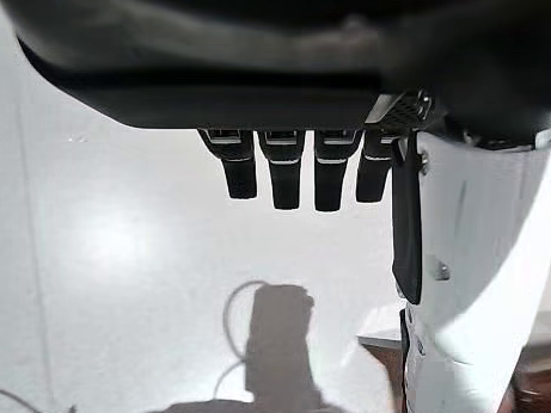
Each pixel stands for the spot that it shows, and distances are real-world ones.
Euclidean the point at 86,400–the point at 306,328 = 12.5 inches.
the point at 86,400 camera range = 21.3 inches.
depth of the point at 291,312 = 23.5 inches.
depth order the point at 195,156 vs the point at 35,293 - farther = The point at 195,156.
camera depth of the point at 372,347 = 22.8 inches.
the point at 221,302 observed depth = 23.6 inches.
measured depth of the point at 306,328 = 23.1 inches.
